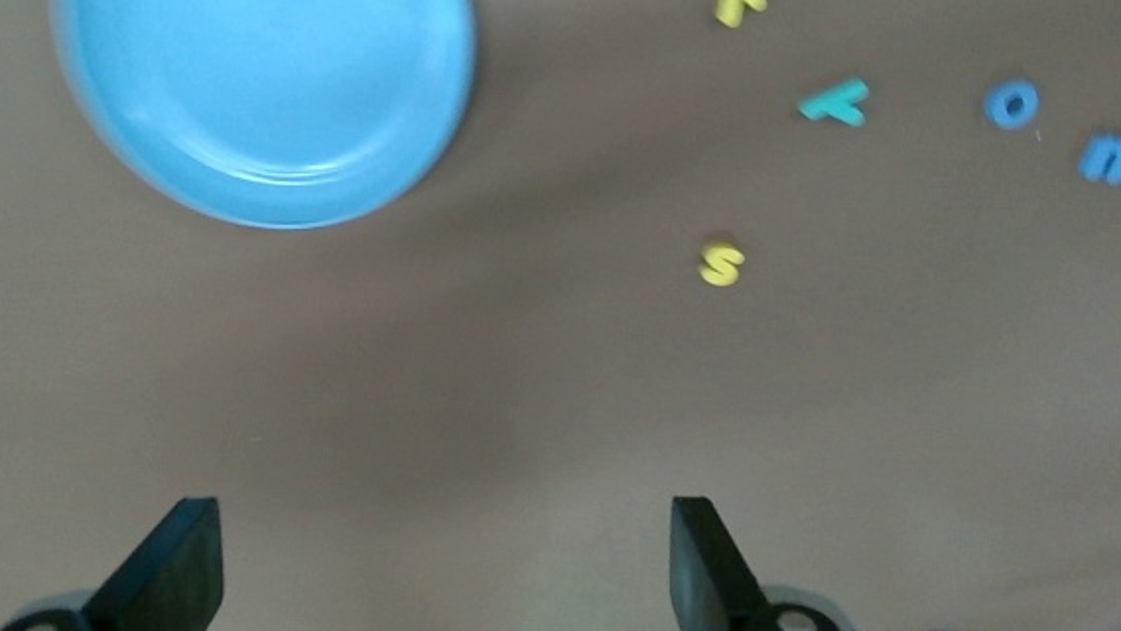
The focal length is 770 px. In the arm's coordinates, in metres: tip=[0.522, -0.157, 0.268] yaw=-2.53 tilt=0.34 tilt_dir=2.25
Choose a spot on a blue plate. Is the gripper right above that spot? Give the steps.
Blue plate: at (264, 10)
Going straight down, the gripper lands at: (464, 130)
Gap right in the image ≈ -0.099 m
Gap up in the image ≈ 0.067 m
Image right, in the arm's axes = (cos(yaw), sin(yaw)) = (cos(-2.53), sin(-2.53)) = (-0.819, -0.574)
Image up, in the arm's axes = (-sin(yaw), cos(yaw)) = (0.574, -0.819)
Move = gap right · image right + gap up · image up = -0.099 · (-0.819, -0.574) + 0.067 · (0.574, -0.819) = (0.120, 0.002) m
New position = tip + move = (0.522, -0.157) + (0.120, 0.002) = (0.642, -0.155) m
Distance to move = √(0.120² + 0.002²) = 0.120 m
Lined up (within 0.02 m)? 0.120 ≥ 0.02, so no
